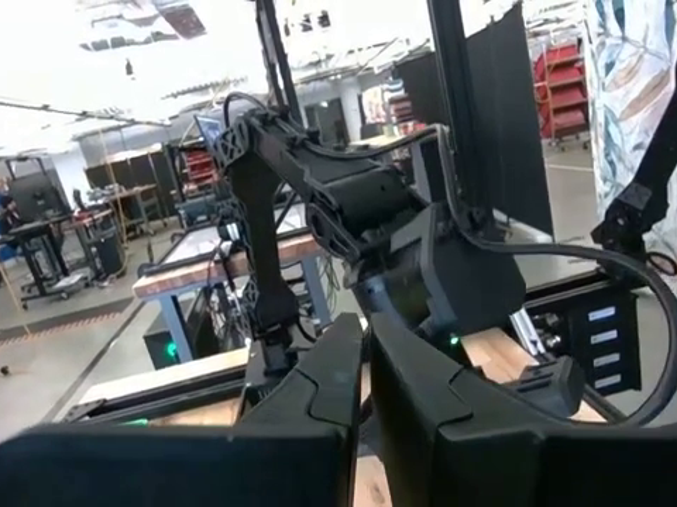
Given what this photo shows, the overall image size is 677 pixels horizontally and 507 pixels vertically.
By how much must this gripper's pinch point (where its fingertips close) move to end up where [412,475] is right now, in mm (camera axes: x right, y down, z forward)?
(4, 15, -39)

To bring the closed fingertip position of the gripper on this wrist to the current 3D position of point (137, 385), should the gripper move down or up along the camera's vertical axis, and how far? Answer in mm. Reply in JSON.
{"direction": "down", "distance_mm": 224}

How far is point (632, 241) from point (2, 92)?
5468mm

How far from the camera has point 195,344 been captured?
188.1 centimetres

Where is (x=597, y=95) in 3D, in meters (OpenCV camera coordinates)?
(1.389, -0.853, 2.483)

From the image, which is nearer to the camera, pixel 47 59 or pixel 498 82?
pixel 498 82

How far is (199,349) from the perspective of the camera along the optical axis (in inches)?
75.38

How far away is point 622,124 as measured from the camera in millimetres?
2384

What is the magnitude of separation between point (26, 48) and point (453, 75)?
5113mm

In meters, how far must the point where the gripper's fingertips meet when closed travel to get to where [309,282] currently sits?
1.680

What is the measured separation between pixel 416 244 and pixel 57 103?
5.481 m

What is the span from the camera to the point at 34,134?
15.661 ft

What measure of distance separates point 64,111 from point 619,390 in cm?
525.6

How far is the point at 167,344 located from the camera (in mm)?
2069

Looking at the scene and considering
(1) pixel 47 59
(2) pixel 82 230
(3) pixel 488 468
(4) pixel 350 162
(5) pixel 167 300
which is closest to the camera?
(3) pixel 488 468

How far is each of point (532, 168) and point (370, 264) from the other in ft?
11.537

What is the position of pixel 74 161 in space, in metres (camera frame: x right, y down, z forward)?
(-2.975, -1.038, 5.028)

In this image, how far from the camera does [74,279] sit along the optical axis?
5277 mm

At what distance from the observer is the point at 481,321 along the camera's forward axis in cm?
26.4

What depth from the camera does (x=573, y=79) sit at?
5494mm

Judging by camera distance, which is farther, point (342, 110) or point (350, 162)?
point (342, 110)

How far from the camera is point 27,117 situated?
15.392 ft

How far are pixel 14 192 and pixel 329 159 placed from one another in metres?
5.701

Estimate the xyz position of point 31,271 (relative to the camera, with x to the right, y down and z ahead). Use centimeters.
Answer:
(-349.7, 20.1, 506.4)

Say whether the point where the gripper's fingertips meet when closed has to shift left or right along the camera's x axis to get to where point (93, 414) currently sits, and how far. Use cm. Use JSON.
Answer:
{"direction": "left", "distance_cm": 42.5}

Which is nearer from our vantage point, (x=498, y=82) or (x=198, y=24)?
(x=498, y=82)

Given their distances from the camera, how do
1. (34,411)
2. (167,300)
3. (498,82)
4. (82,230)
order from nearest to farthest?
(167,300) < (34,411) < (498,82) < (82,230)
